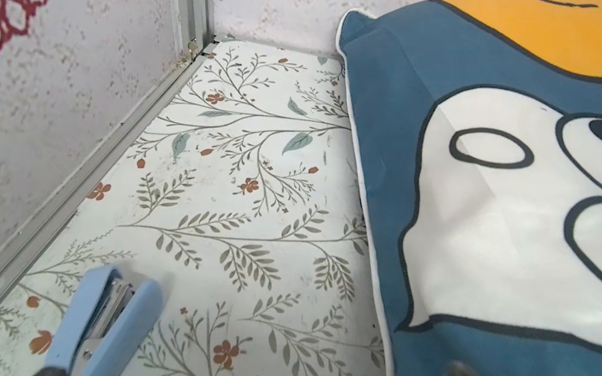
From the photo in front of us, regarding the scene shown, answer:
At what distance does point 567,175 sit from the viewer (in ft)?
0.614

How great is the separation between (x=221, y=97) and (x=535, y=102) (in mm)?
241

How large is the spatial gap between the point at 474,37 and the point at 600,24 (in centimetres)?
7.5

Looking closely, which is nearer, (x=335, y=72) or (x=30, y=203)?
(x=30, y=203)

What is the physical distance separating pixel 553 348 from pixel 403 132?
130 mm

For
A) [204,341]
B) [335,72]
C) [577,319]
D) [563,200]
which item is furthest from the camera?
[335,72]

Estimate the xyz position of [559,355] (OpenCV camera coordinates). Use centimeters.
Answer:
(8.3, 5.1, 13.7)

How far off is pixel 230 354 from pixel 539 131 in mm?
189

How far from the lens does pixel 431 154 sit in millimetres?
215

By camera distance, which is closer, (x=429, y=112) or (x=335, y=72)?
(x=429, y=112)

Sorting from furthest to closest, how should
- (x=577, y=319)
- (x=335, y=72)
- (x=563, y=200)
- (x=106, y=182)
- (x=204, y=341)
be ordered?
(x=335, y=72) > (x=106, y=182) > (x=204, y=341) > (x=563, y=200) > (x=577, y=319)

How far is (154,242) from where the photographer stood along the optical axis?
24.9 cm

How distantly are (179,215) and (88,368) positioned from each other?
0.348ft

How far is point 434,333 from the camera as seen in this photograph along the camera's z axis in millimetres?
168

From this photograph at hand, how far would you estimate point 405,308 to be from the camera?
0.191 m

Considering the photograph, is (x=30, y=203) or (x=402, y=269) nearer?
(x=402, y=269)

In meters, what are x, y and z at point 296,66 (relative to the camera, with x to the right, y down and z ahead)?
(-0.006, -0.113, 0.383)

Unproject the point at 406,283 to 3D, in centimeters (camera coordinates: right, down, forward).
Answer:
(5.0, 4.3, 19.6)

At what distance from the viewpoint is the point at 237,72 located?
375 mm

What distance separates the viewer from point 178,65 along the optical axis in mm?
442

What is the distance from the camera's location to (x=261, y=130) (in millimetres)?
324

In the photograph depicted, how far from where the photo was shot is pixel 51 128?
0.307 meters

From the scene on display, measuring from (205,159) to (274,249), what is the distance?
0.094 metres
